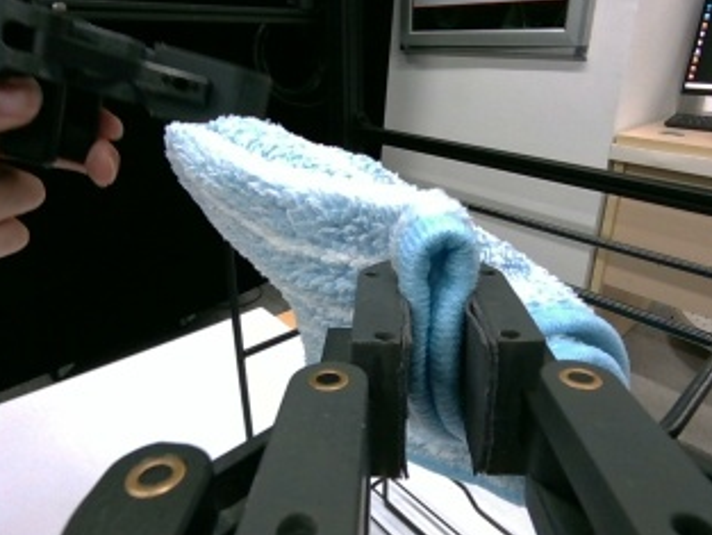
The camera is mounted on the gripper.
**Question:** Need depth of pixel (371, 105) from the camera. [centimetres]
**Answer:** 154.9

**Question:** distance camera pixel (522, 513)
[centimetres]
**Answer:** 38.2

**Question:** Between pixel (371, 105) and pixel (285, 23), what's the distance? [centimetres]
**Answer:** 34.3

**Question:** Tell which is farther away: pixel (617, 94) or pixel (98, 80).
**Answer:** pixel (617, 94)

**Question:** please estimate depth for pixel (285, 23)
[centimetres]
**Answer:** 138.1

